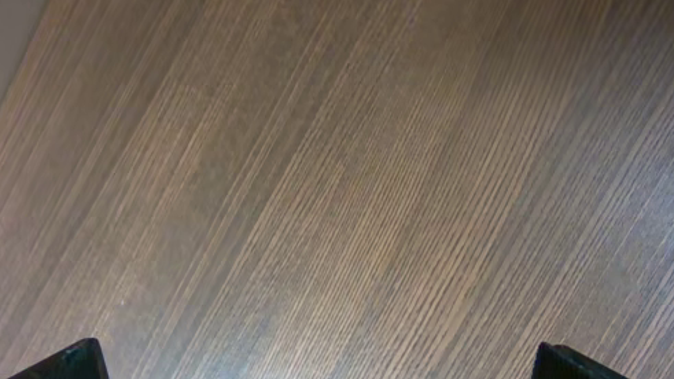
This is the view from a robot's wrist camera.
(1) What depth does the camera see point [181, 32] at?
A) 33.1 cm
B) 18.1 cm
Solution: A)
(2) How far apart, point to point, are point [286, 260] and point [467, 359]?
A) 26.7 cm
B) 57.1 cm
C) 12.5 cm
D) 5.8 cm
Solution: C)
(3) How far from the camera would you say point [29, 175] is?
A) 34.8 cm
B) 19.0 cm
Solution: A)
